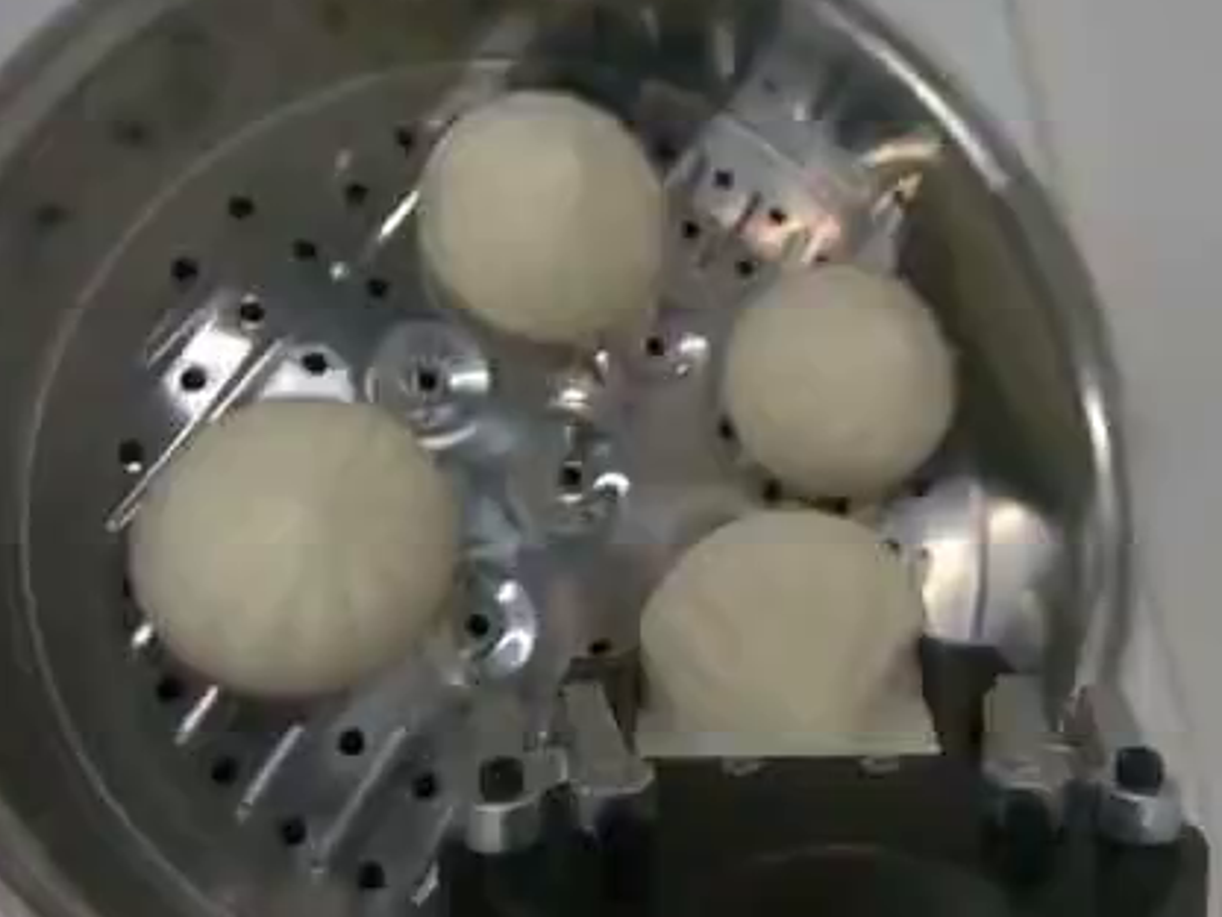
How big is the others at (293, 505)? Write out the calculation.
True size ≈ 6.9 cm
Edges: (293, 401), (293, 698)
Size in pixels = 698 - 401 = 297 px
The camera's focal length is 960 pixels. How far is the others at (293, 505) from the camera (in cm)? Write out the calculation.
Distance from the camera = focal length · true size / size in pixels = 960 · 6.9 / 297 = 22.3 cm
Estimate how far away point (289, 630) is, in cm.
21.1
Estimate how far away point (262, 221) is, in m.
0.281
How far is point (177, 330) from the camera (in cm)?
26.4
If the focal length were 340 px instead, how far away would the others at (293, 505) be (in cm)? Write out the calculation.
Distance from the camera = focal length · true size / size in pixels = 340 · 6.9 / 297 = 7.9 cm
